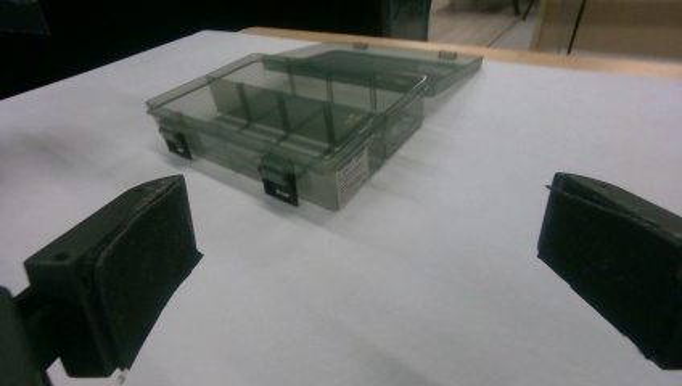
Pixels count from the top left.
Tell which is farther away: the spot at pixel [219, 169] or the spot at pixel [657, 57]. the spot at pixel [657, 57]
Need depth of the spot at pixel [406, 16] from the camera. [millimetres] 1784 mm
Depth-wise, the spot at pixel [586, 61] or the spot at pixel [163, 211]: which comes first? the spot at pixel [163, 211]
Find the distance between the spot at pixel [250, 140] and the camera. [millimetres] 225 mm
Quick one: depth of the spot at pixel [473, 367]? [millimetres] 139 mm
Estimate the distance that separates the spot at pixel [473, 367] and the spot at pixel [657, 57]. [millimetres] 1437 mm
